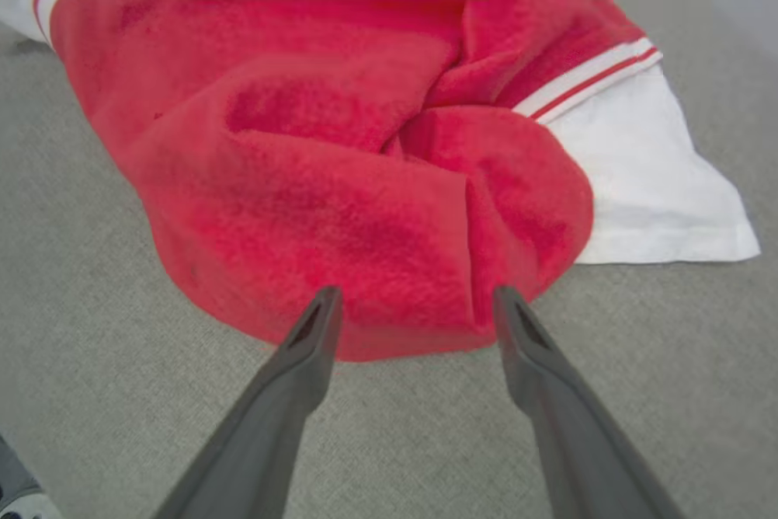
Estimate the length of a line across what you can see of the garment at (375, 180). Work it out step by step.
Physical size ≈ 27.4 cm
Opposite edges: (130, 180), (724, 180)
Size in pixels = 724 - 130 = 594 px
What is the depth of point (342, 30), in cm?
18.1
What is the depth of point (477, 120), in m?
0.162
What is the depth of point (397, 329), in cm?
14.3
